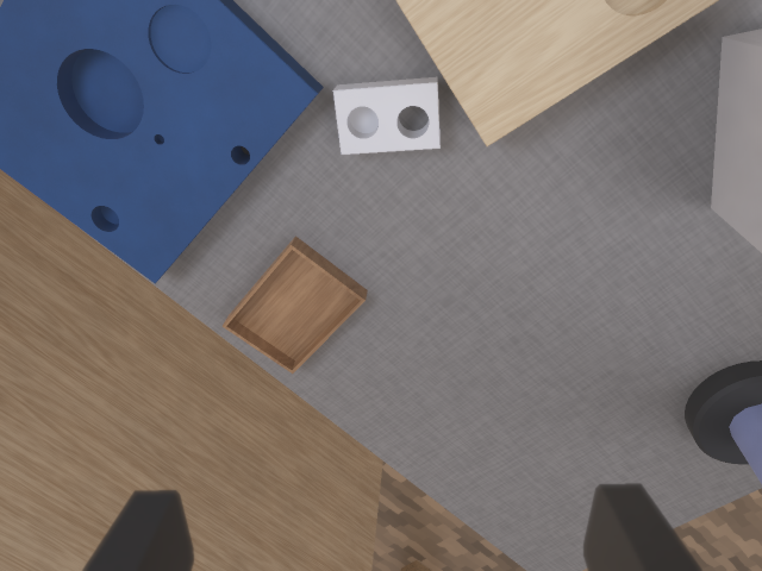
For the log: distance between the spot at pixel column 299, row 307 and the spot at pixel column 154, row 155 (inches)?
6 inches
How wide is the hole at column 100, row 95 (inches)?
2 inches
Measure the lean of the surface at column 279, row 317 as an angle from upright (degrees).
90°
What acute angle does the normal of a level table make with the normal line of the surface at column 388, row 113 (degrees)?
0°
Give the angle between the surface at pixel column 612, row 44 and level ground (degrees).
0°
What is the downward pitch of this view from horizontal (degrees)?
60°
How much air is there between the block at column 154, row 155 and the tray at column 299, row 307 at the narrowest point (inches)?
2 inches
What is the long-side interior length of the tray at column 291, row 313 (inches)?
3 inches
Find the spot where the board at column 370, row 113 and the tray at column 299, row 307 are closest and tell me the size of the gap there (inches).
3 inches
